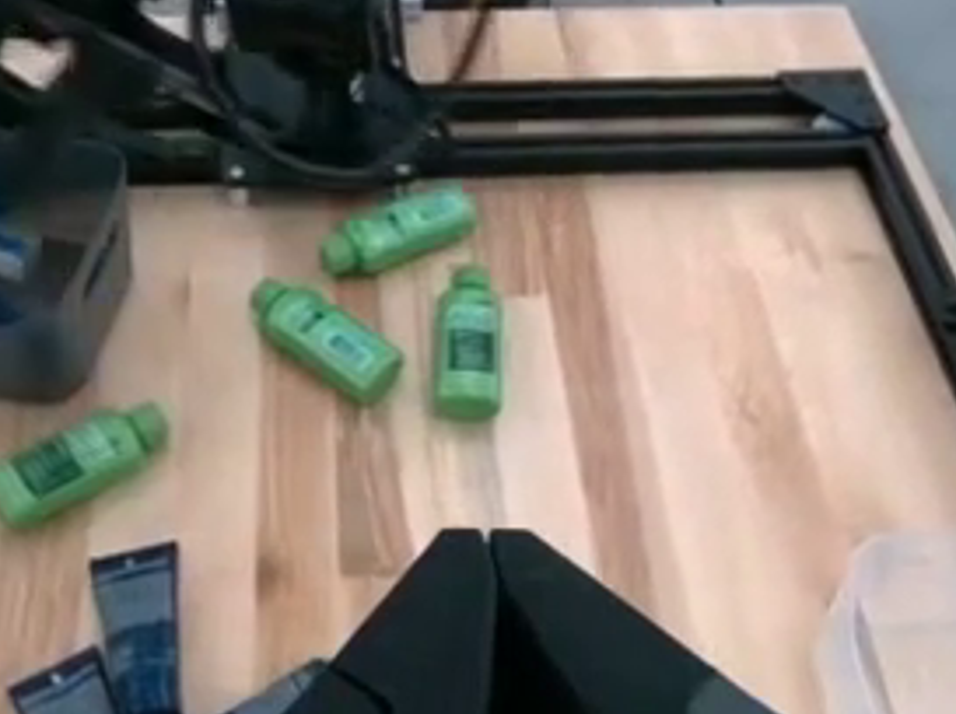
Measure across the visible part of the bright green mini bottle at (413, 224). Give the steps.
Actual size ≈ 9.9 cm
Edge pixels: (324, 261), (471, 202)
Size in pixels = sqrt((471 - 324)^2 + (261 - 202)^2) = 158 px
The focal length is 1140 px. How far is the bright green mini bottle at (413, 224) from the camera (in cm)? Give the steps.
Depth = focal length * actual size / size in pixels = 1140 * 9.9 / 158 = 71.4 cm
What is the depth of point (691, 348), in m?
0.681
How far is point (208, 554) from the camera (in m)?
0.592
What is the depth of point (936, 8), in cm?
241.3
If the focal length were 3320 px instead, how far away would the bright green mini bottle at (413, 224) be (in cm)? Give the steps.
Depth = focal length * actual size / size in pixels = 3320 * 9.9 / 158 = 208.0 cm
